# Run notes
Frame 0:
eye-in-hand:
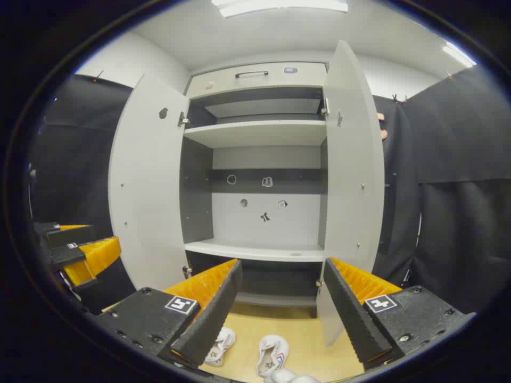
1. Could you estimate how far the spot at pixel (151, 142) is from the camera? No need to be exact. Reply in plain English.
Maybe 0.39 meters.
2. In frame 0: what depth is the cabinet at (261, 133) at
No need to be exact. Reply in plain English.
About 0.56 meters from the camera.
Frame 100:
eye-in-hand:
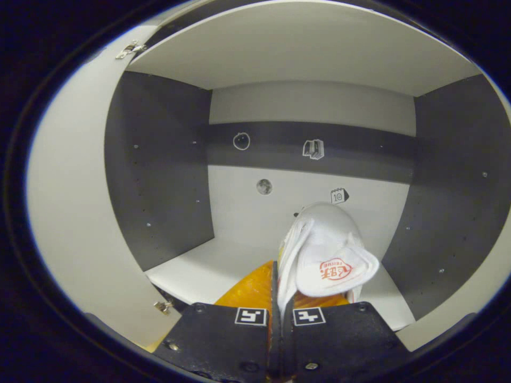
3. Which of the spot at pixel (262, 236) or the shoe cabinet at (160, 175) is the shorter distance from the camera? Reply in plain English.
The shoe cabinet at (160, 175) is nearer the lens.
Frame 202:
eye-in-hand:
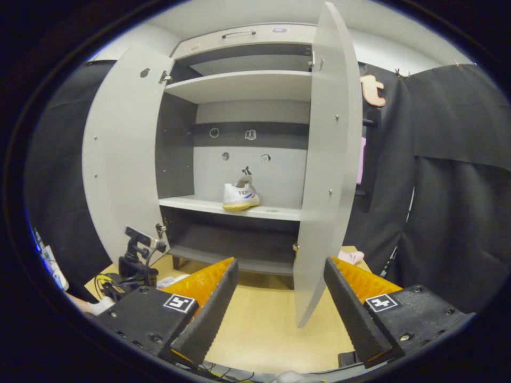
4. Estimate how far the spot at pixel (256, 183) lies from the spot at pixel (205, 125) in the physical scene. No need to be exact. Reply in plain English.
My estimate is 0.39 meters.
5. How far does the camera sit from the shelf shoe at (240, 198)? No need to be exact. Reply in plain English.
About 0.46 meters.
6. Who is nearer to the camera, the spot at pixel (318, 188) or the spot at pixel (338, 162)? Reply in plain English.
Should be the spot at pixel (338, 162).
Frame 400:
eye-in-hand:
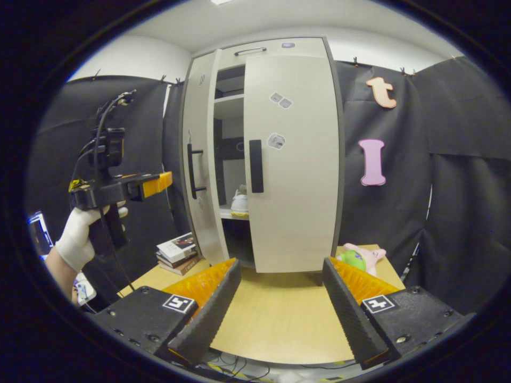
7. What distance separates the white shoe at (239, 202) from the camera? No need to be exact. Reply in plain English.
0.54 meters.
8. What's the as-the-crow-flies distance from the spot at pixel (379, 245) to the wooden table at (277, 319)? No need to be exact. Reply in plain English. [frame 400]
Close to 0.93 meters.
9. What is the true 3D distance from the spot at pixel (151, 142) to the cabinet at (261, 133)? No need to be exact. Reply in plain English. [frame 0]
Looks like 0.36 meters.
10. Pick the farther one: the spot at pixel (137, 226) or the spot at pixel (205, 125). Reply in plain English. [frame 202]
The farther one is the spot at pixel (205, 125).
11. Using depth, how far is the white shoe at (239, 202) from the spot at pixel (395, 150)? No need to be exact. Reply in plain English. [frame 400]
Best guess: 0.95 meters.
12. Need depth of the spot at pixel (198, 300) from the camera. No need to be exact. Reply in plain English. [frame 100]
Roughly 0.22 meters from the viewpoint.
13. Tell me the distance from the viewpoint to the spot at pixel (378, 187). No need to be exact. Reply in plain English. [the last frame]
0.83 meters, roughly.
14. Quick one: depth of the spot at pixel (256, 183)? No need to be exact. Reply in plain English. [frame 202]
Roughly 0.74 meters from the viewpoint.
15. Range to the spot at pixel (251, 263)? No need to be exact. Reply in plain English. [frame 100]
0.38 meters from the camera.
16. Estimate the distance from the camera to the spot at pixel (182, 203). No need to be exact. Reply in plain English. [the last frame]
Somewhere near 1.20 meters.
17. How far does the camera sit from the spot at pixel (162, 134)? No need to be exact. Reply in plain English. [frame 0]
Looks like 0.42 meters.
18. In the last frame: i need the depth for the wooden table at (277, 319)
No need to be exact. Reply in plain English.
About 0.40 meters from the camera.
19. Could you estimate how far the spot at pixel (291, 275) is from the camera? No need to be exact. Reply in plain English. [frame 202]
0.45 meters or so.
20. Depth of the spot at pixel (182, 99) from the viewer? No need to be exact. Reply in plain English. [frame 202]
Estimated at 0.55 meters.
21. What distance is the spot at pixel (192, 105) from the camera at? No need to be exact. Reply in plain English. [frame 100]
The depth is 0.34 meters.
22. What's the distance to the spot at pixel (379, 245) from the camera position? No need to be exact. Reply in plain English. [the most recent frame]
Looks like 0.90 meters.
